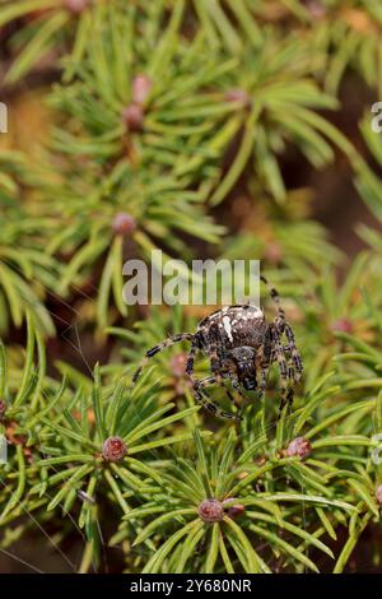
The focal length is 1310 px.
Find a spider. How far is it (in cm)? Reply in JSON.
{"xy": [240, 353], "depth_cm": 18.2}
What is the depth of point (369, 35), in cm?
23.6
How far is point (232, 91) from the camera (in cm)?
22.2
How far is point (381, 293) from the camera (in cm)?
21.3
